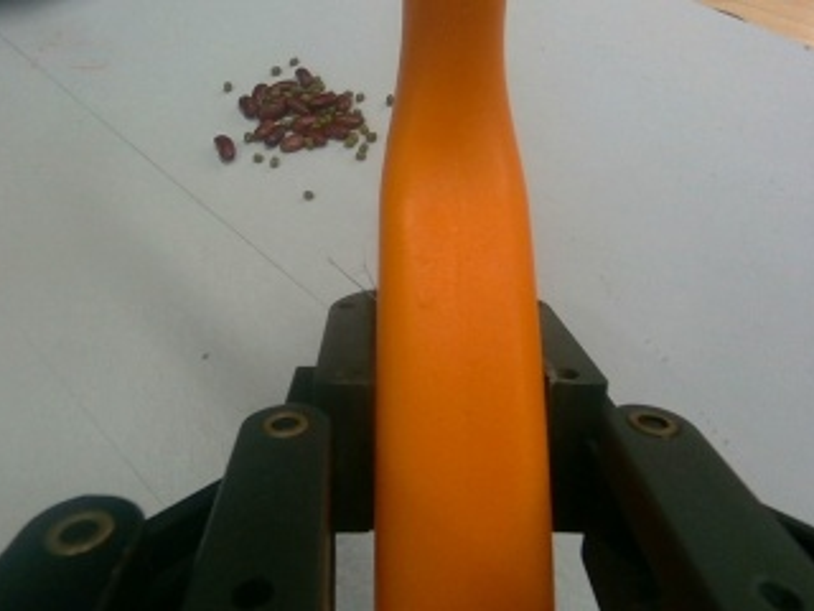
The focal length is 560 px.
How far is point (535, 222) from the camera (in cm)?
24.8
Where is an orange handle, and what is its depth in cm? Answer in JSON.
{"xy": [464, 497], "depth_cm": 7.0}
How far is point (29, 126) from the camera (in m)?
0.29
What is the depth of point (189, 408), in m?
0.20
